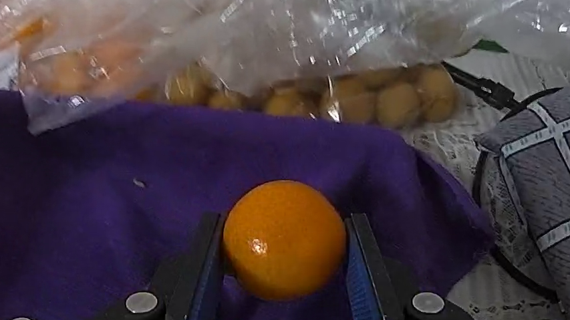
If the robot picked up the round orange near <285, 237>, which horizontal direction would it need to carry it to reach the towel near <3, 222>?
left

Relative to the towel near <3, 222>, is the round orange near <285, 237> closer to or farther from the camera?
closer

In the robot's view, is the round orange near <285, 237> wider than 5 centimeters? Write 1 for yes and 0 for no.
0

